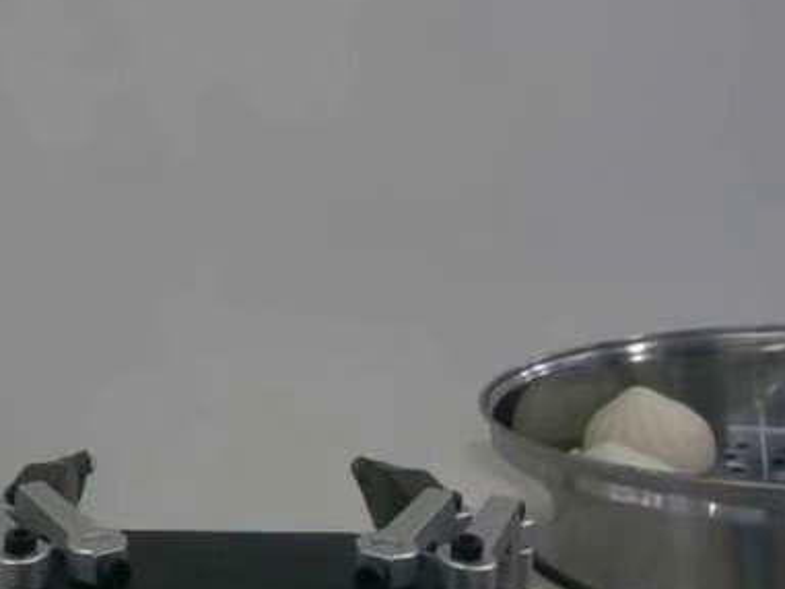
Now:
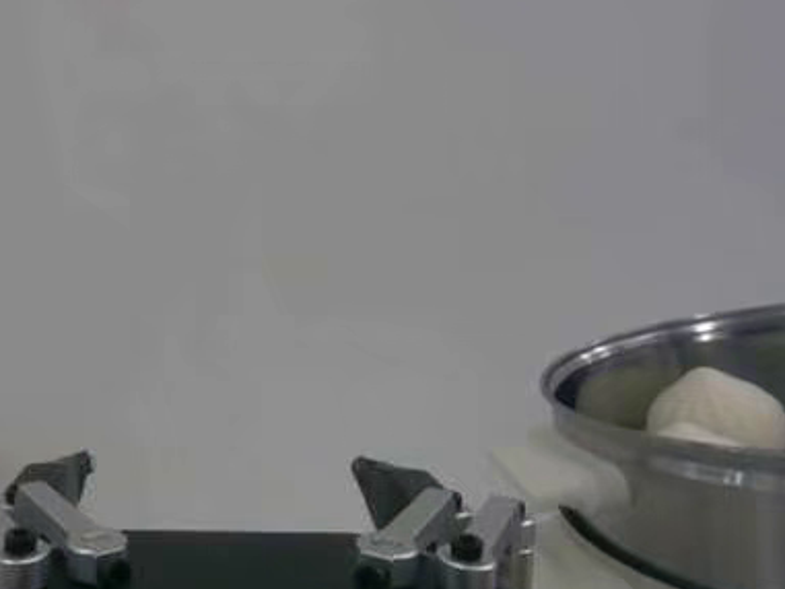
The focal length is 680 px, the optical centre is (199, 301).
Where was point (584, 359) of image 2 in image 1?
[523, 376]
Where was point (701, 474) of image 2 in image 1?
[622, 495]
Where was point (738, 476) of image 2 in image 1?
[656, 498]
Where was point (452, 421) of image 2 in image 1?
[404, 431]
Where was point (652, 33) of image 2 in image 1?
[607, 60]
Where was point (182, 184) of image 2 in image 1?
[145, 189]
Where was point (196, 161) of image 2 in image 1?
[160, 167]
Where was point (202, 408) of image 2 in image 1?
[159, 413]
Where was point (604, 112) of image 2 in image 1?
[560, 134]
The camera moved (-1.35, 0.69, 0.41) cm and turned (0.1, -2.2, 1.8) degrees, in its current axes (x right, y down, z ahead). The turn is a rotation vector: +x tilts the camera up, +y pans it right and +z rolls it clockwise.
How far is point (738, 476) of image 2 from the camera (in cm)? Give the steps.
Match in image 1: (656, 498)
Lens distortion: too large to triangulate
Depth by eye ≈ 28.1 cm
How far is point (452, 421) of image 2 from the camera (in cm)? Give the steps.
Match in image 1: (404, 431)
Lens distortion: small
Without the rotation = (404, 431) rotated by (-0.1, 2.2, -1.8) degrees = (437, 427)
Disparity in x = 437 − 452 = -15 px
Pixels from centre = 437 − 199 = 238 px
Depth = (focal length × move right − pixels from centre × move ahead) ÷ disparity = (680 × (-1.35) − 238 × 0.41) ÷ (-15) = (-918 − 97.58) ÷ (-15) = -1015.58 ÷ (-15) = 67.7 cm
